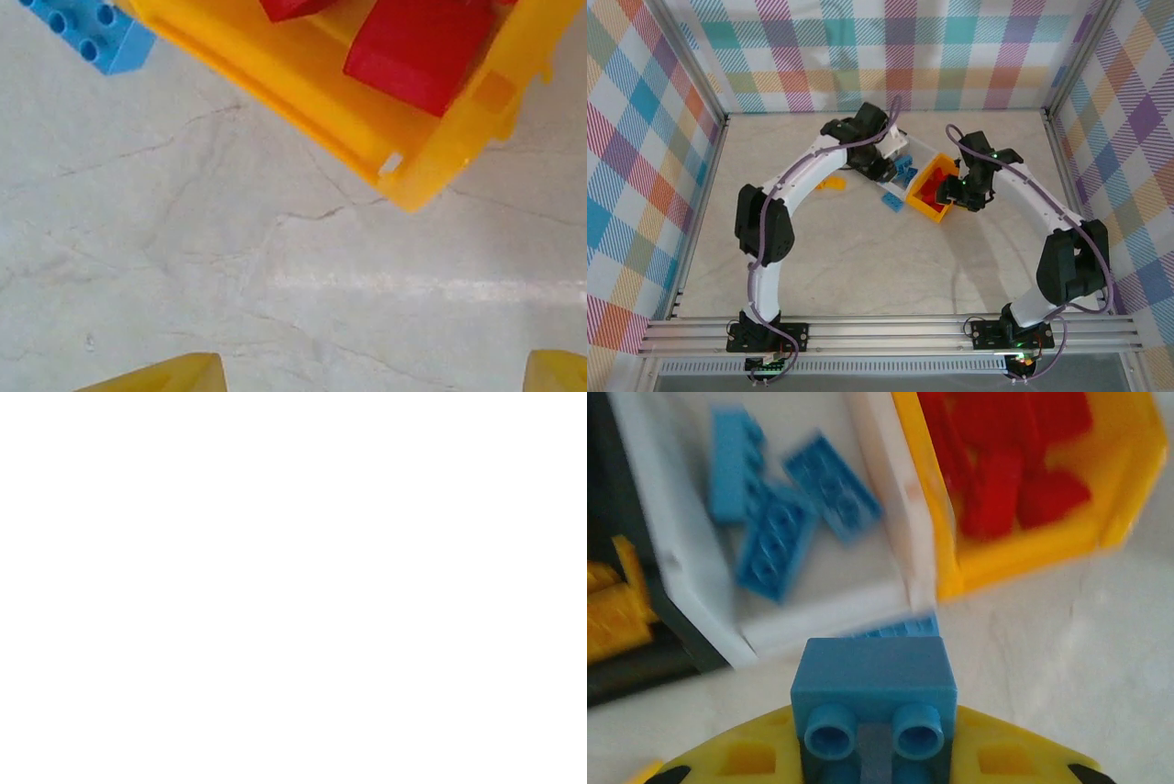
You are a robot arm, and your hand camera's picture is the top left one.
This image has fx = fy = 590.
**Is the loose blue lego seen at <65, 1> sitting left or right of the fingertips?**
Hmm, left.

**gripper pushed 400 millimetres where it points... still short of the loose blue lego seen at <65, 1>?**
nope

